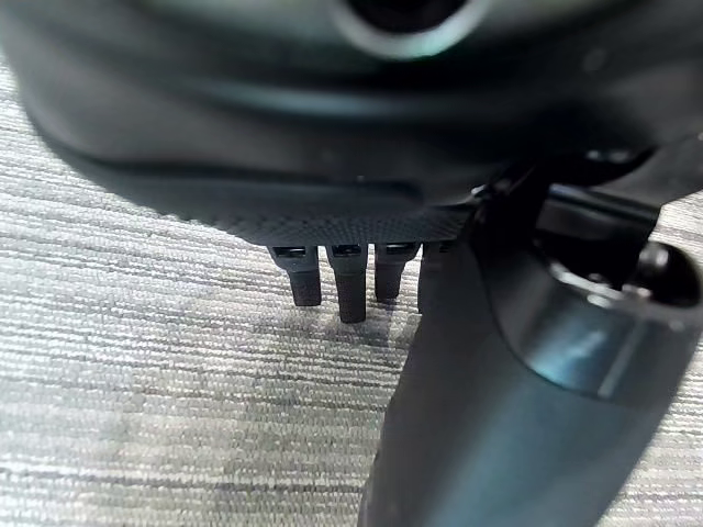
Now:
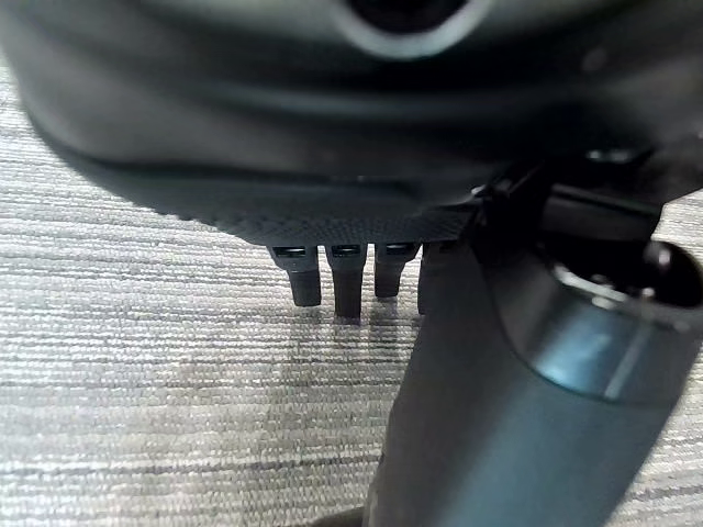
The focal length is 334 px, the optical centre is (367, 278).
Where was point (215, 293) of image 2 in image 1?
[205, 295]
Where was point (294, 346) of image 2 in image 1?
[281, 360]
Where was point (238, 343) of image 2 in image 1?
[223, 352]
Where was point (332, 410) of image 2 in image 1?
[312, 433]
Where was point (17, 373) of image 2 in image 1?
out of view
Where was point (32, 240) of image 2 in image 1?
[19, 219]
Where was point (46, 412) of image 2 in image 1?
[19, 408]
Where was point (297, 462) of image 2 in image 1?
[270, 486]
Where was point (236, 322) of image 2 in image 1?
[223, 328]
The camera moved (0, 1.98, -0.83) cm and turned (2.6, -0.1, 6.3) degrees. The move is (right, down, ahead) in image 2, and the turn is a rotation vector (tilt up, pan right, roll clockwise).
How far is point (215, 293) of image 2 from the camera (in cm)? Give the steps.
Same point in image 1: (205, 295)
Lens distortion: small
Without the rotation = (205, 295) rotated by (-2.6, 0.1, -6.3) degrees = (209, 328)
Disparity in y = 328 − 293 = 35 px
Pixels from centre = 328 − 278 = 50 px
Depth = (focal length × move down − pixels from centre × move ahead) ÷ disparity = (334 × 1.98 − 50 × (-0.83)) ÷ 35 = (661.32 − (-41.5)) ÷ 35 = 702.82 ÷ 35 = 20.1 cm
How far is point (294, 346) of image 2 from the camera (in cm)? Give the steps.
Same point in image 1: (281, 360)
Lens distortion: small
Without the rotation = (281, 360) rotated by (-2.6, 0.1, -6.3) degrees = (291, 385)
Disparity in y = 385 − 346 = 39 px
Pixels from centre = 385 − 278 = 107 px
Depth = (focal length × move down − pixels from centre × move ahead) ÷ disparity = (334 × 1.98 − 107 × (-0.83)) ÷ 39 = (661.32 − (-88.81)) ÷ 39 = 750.13 ÷ 39 = 19.2 cm
